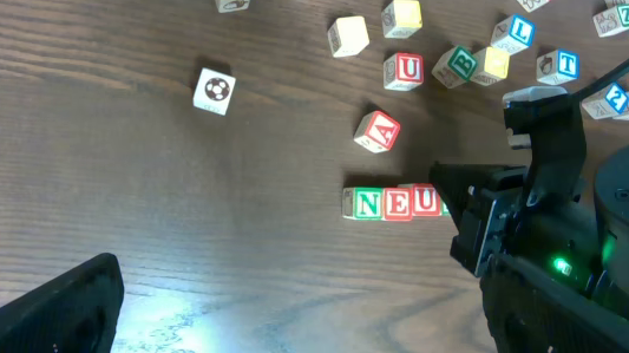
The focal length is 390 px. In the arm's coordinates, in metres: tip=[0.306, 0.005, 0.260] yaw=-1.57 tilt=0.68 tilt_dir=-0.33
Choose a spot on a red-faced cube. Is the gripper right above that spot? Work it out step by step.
Red-faced cube: at (403, 67)
Going straight down, the gripper lands at: (221, 228)
Offset right in the picture ≈ 0.170 m
Offset up in the picture ≈ 0.160 m
Picture right, in the arm's axes = (cos(yaw), sin(yaw)) = (cos(-1.57), sin(-1.57)) = (0.001, -1.000)
Picture up, in the arm's axes = (-sin(yaw), cos(yaw)) = (1.000, 0.001)
Move = offset right × picture right + offset up × picture up = 0.170 × (0.001, -1.000) + 0.160 × (1.000, 0.001) = (0.160, -0.170) m
Target = tip + move = (0.306, 0.005) + (0.160, -0.170) = (0.466, -0.165) m
Distance to move = √(0.160² + (-0.170)²) = 0.233 m
Lined up (within 0.02 m)? 0.233 ≥ 0.02, so no
